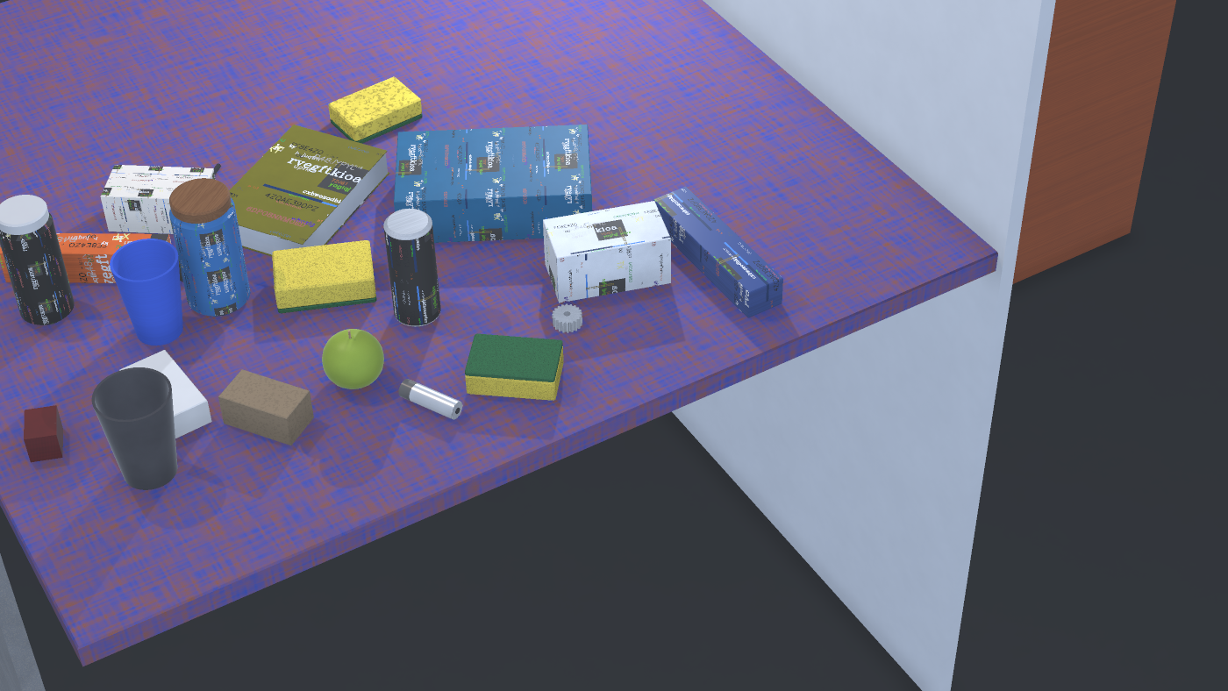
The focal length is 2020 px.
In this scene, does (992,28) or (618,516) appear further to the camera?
(618,516)

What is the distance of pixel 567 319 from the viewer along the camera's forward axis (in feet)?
7.41

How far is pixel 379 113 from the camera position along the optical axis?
2530mm

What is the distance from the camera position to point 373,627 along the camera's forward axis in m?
3.05

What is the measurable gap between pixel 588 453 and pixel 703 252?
104.7 cm

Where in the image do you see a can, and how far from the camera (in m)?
(412, 267), 2.212 m

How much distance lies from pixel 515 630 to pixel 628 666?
0.18 meters

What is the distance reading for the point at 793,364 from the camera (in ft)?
9.59

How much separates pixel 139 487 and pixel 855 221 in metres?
0.89

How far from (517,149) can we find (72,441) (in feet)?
2.06

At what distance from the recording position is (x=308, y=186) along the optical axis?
7.921ft

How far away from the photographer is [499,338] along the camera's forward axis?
7.248 ft

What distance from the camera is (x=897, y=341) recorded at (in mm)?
2636

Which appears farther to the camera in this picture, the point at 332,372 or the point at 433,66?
the point at 433,66

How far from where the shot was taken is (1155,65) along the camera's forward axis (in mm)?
3445

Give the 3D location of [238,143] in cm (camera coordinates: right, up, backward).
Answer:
(-47.2, 25.4, -253.9)

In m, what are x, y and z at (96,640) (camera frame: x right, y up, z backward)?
(-0.500, -0.285, -1.948)
